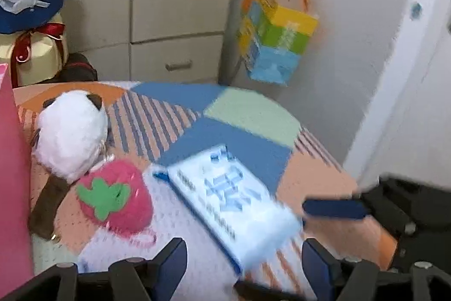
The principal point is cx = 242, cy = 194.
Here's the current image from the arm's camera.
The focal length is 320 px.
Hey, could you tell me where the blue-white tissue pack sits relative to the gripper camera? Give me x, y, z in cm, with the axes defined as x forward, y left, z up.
(27.6, 1.0, -2.4)
